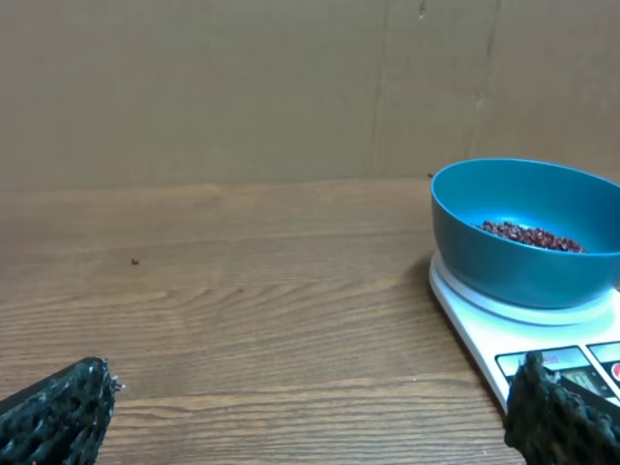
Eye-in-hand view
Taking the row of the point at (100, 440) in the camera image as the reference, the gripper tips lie above it.
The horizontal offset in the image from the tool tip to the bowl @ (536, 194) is 21.0 cm right.
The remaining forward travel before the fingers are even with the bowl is 30.7 cm.
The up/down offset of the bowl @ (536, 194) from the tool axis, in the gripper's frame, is 7.1 cm down.
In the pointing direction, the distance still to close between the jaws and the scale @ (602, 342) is 17.0 cm.
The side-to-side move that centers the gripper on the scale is 21.0 cm right.
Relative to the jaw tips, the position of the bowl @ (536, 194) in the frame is higher.
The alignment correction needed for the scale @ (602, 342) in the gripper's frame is 21.0 cm right and 13.5 cm down.
